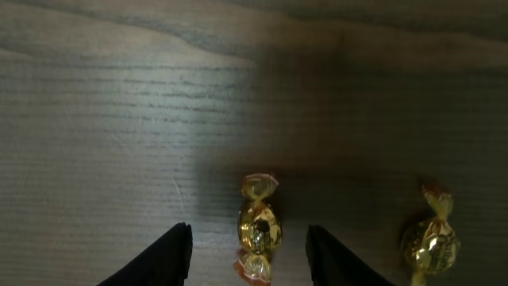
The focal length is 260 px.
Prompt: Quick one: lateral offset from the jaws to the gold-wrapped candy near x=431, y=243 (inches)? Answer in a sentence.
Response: I need to move sideways to line up with the gold-wrapped candy near x=431, y=243, and the move is 3.2in to the right.

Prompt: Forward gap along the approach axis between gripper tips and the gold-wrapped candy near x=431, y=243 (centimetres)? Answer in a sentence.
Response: The approach depth from the fingertips to the gold-wrapped candy near x=431, y=243 is about 1.1cm.

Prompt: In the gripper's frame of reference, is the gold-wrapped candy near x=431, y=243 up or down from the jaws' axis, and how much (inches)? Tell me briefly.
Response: Move 0.8in down.

